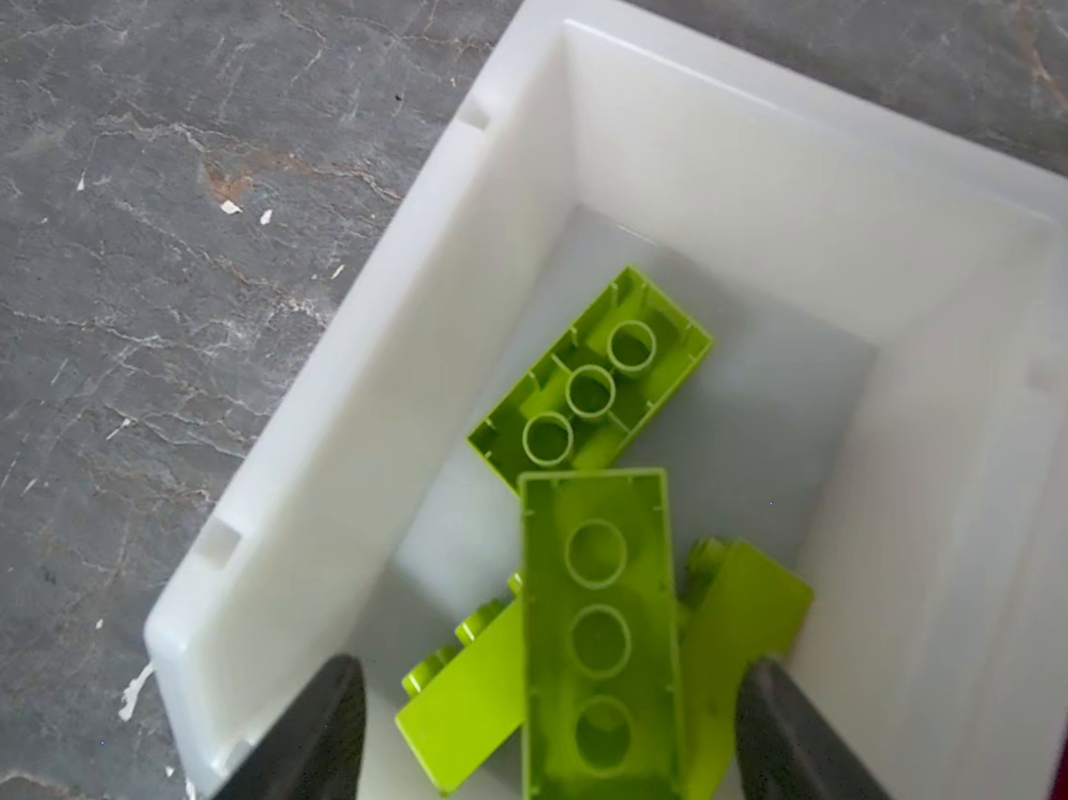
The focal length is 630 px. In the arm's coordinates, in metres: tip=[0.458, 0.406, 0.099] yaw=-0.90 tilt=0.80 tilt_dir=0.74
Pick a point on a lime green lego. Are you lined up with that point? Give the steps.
Lime green lego: at (600, 650)
Spot straight below the gripper: (563, 646)
Gap right in the image ≈ 0.007 m
Gap up in the image ≈ -0.001 m
Image right, in the arm's axes = (cos(yaw), sin(yaw)) = (cos(-0.90), sin(-0.90)) = (0.622, -0.783)
Image up, in the arm's axes = (-sin(yaw), cos(yaw)) = (0.783, 0.622)
Move = gap right × image right + gap up × image up = 0.007 × (0.622, -0.783) + (-0.001) × (0.783, 0.622) = (0.004, -0.006) m
Goal = tip + move = (0.458, 0.406) + (0.004, -0.006) = (0.462, 0.400) m
Length of the move = √(0.004² + (-0.006)²) = 0.007 m
Lined up (within 0.02 m)? 0.007 < 0.02, so yes
